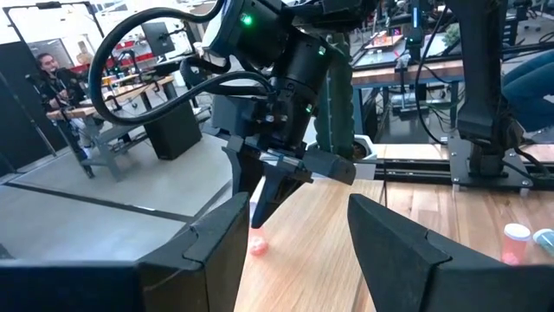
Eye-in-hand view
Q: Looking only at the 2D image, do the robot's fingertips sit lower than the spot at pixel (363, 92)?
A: Yes.
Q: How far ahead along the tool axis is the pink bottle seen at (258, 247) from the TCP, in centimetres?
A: That'd be 17.7 cm.
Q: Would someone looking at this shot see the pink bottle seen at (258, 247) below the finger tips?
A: Yes.
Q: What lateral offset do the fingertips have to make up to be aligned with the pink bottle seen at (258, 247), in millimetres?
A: 35 mm to the left or so.
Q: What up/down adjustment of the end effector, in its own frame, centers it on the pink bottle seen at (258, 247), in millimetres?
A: The gripper should go 155 mm down.
